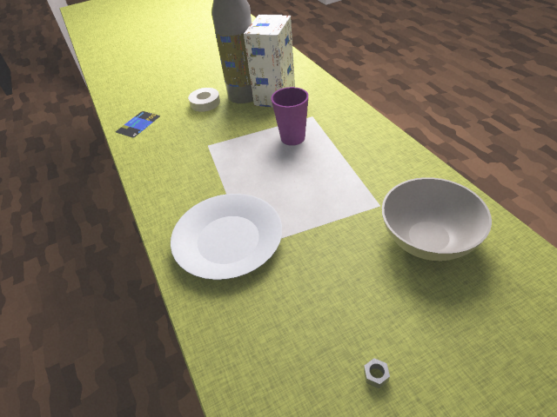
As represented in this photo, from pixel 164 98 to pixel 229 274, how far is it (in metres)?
0.55

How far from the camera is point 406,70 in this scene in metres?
2.31

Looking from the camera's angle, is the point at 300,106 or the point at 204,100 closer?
the point at 300,106

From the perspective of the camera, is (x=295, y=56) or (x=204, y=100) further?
(x=295, y=56)

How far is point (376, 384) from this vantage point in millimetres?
466

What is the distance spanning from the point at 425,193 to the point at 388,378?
28.7 cm

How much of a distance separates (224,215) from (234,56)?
0.36 meters

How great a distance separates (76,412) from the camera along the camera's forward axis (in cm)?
117.2

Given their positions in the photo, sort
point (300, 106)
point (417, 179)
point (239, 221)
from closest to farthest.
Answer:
point (417, 179) < point (239, 221) < point (300, 106)

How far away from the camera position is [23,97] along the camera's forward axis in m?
2.48

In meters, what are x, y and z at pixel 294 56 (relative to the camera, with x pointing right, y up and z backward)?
(0.040, 0.379, -1.046)

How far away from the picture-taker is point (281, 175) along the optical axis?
73.9cm

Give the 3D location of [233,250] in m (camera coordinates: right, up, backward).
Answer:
(-0.067, -0.063, -0.624)

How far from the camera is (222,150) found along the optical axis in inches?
31.63

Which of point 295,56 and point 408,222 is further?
point 295,56

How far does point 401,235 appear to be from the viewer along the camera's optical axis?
613mm

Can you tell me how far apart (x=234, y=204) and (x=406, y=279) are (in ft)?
0.94

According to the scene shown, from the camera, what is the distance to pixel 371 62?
2.40 meters

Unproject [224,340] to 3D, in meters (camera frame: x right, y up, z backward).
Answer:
(-0.068, -0.167, -0.529)

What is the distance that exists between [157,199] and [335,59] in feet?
6.64

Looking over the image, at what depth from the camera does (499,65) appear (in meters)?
2.26

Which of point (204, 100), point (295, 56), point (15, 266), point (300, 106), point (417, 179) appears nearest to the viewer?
point (417, 179)

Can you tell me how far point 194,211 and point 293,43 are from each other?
7.435 ft
